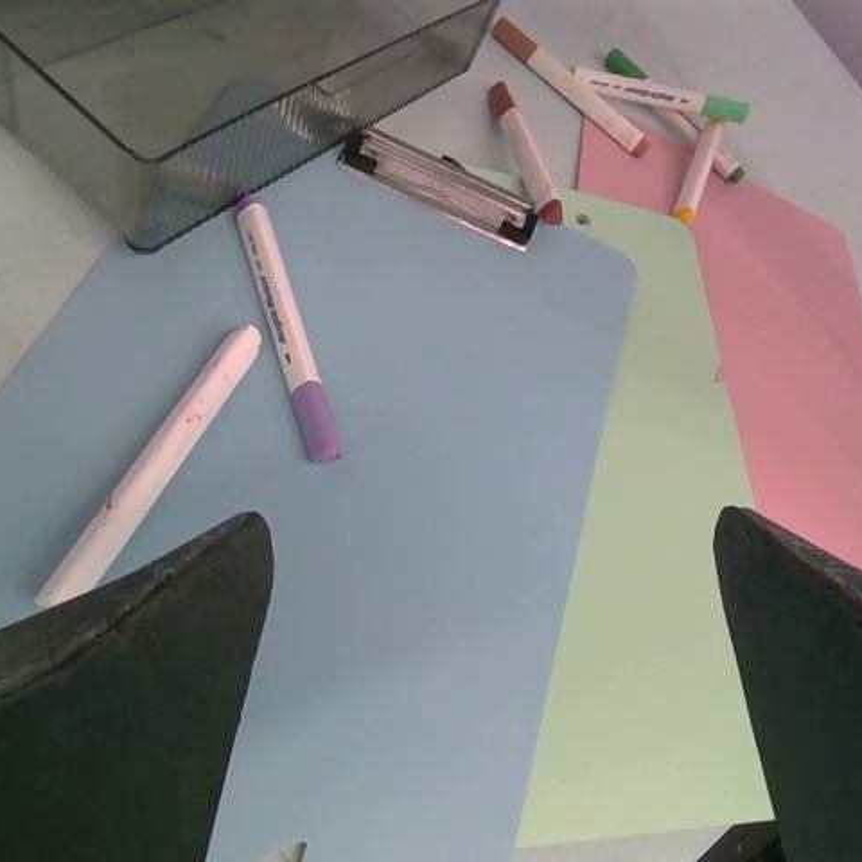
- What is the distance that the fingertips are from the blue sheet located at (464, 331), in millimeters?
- I estimate 208 mm.
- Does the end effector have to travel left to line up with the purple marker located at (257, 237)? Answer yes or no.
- Yes
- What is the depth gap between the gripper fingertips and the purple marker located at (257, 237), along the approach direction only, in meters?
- 0.184 m.
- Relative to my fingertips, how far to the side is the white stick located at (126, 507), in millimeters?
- Should be 119 mm left.
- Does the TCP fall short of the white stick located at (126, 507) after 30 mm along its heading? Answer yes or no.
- Yes
